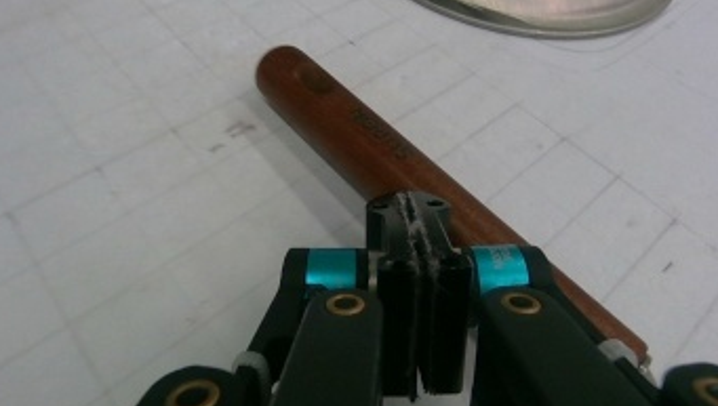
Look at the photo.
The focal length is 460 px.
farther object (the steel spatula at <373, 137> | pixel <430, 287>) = The steel spatula at <373, 137>.
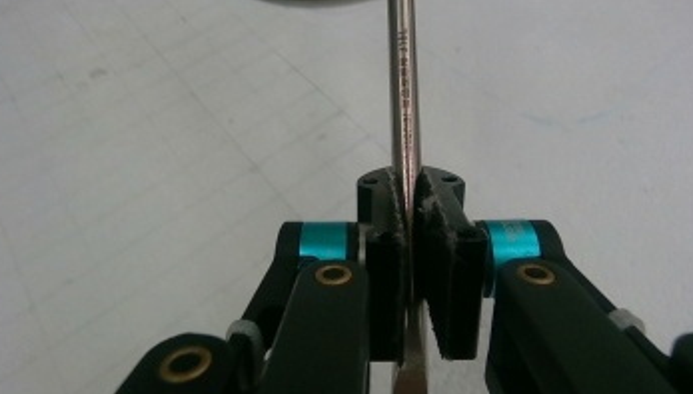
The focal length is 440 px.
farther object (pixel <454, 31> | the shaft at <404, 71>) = Pixel <454, 31>.
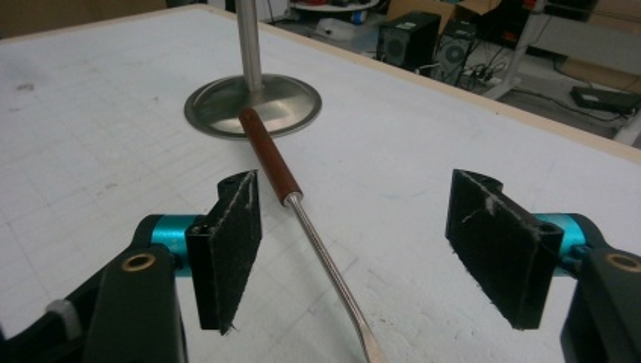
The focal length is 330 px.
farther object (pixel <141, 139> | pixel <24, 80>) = Pixel <24, 80>.
